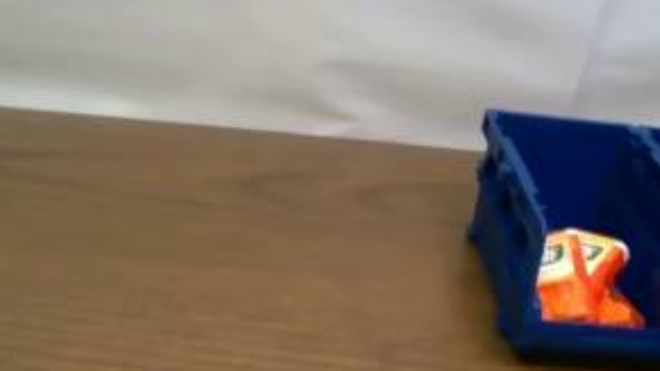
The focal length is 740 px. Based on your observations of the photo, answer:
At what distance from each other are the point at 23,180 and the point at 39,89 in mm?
132

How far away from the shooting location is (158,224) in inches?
18.50

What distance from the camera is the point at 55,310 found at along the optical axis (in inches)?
14.98

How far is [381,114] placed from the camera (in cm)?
61.1

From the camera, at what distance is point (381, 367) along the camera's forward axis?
368 millimetres

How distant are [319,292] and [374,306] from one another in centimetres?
3.3

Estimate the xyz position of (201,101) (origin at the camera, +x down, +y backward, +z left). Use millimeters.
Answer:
(-67, -609, 105)

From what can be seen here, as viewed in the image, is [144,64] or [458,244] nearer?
[458,244]

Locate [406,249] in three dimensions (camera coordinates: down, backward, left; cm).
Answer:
(4.2, -47.5, -4.9)

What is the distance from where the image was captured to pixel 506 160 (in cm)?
41.9

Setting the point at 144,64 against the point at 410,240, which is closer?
the point at 410,240

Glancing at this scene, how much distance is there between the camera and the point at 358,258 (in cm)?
45.8

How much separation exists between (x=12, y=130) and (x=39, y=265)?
0.196 meters

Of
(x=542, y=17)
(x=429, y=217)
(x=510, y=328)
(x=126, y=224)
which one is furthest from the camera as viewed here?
(x=542, y=17)

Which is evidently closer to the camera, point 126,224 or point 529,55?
point 126,224

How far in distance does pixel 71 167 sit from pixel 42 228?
0.087 meters

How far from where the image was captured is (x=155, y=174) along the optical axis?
0.532 metres

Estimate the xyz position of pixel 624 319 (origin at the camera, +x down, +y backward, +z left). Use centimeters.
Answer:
(7.1, -38.8, -15.5)

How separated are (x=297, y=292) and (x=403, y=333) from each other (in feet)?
0.219

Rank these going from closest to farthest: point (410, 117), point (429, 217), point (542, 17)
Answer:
1. point (429, 217)
2. point (542, 17)
3. point (410, 117)

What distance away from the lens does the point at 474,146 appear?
0.623 m

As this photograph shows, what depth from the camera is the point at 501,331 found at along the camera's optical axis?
40.6 centimetres

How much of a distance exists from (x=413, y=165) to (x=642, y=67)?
0.192m
